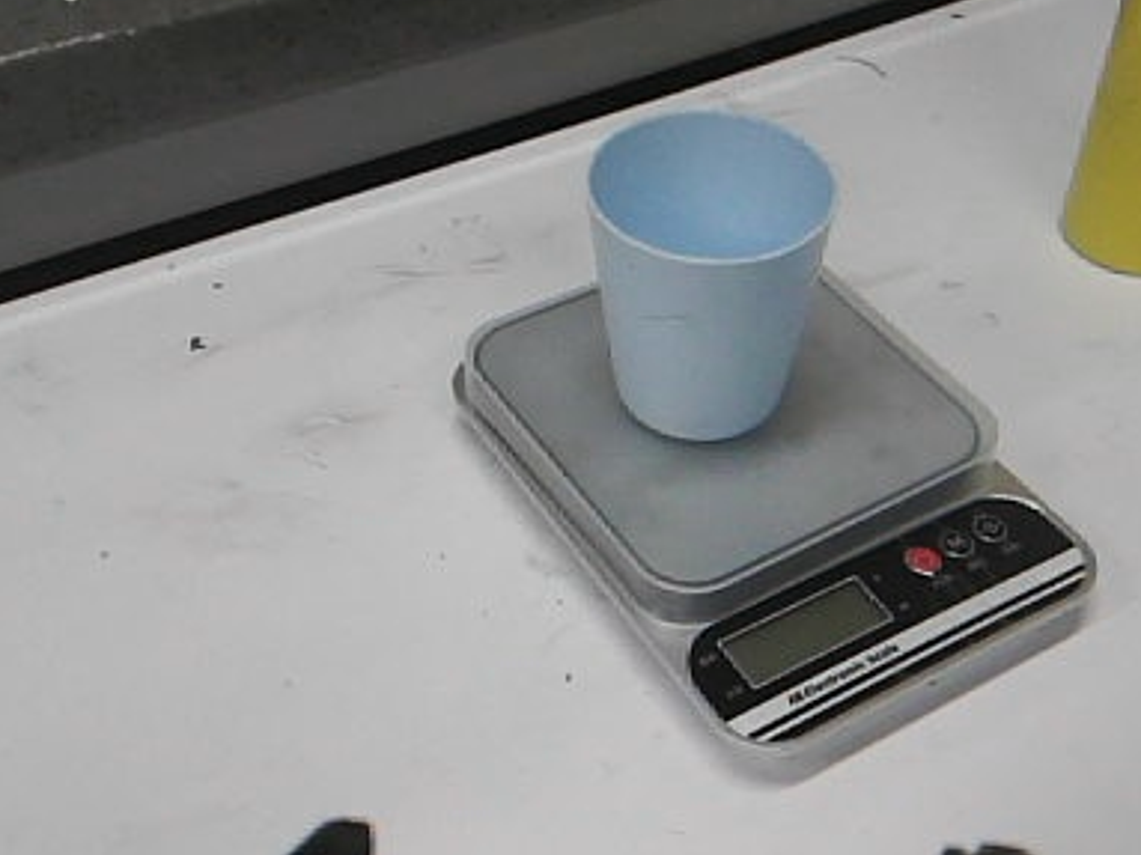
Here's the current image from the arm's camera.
- Find the true width of the cup near x=716, y=204. [m]
- 0.063 metres
- Figure out the length of the cup near x=716, y=204. [m]
- 0.101 metres
